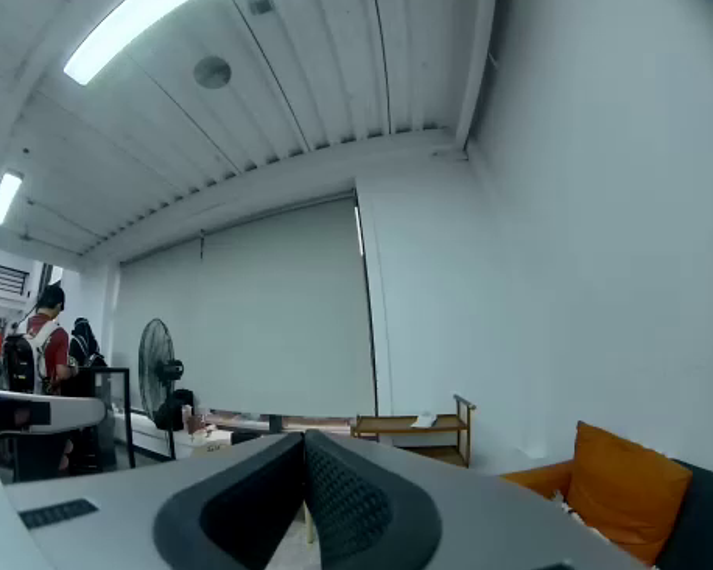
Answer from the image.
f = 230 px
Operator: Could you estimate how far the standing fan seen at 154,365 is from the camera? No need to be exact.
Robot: 119 centimetres.
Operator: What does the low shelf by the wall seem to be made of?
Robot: Wood
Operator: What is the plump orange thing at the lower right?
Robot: It is a cushion.
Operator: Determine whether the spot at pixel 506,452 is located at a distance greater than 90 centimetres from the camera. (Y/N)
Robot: Y.
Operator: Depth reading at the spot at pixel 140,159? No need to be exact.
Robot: 155 centimetres.
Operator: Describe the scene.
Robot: This is a wide-angle view of a white-walled room with a ribbed ceiling, bright lights and a large pale blind. Two people stand at the left, near a fan, and some furniture is at the lower right. Dark gripper fingers show at the bottom.
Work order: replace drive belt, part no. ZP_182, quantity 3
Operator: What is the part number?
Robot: ZP_182
